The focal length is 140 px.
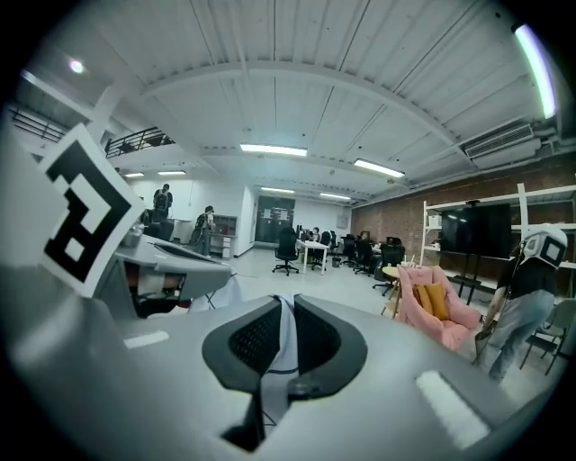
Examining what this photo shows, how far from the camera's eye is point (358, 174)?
3.26 meters

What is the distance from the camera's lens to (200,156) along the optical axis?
271.1cm

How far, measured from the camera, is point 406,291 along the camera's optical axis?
2.798ft

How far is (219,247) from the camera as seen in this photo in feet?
12.51

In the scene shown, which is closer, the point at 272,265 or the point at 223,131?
the point at 223,131

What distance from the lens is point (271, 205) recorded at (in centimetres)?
488.1

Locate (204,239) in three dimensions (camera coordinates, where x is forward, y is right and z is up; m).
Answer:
(3.348, -2.350, -0.317)

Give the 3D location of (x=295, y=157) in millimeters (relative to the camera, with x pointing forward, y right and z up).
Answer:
(2829, 112, 1595)

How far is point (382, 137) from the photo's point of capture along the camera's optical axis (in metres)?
1.80

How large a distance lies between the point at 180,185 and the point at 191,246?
7.183 ft

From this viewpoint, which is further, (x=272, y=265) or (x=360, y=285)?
(x=272, y=265)

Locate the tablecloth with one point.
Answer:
(288,345)

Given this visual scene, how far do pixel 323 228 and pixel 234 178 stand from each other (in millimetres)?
3494

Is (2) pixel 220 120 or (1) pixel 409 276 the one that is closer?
(1) pixel 409 276

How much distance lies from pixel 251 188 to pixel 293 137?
8.586 feet

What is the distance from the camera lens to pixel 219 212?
381.7 centimetres

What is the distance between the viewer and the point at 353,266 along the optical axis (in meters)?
4.32

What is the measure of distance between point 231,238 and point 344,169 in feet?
11.68
